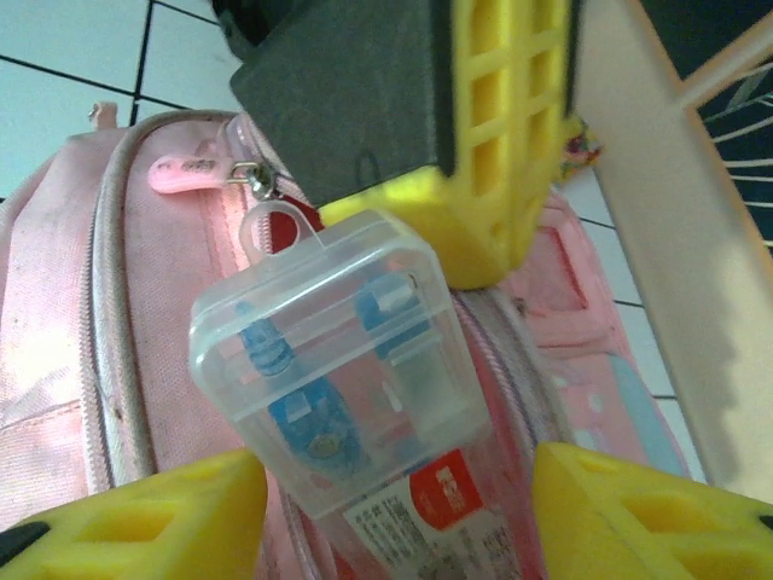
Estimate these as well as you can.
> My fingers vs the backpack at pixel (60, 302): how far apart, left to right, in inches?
Probably 3.9 inches to the left.
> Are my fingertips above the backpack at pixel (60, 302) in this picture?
No.
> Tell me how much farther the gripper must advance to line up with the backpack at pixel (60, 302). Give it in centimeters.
Approximately 5.6 centimeters.
